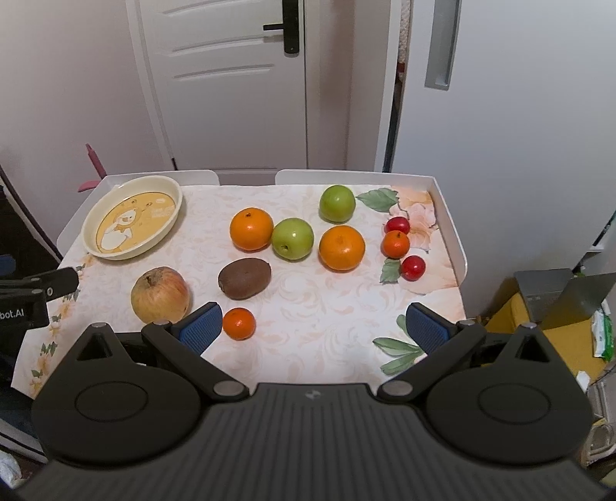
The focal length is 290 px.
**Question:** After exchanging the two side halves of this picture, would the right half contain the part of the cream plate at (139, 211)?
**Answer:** Yes.

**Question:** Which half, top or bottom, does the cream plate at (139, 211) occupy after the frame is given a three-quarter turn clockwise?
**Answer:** Bottom.

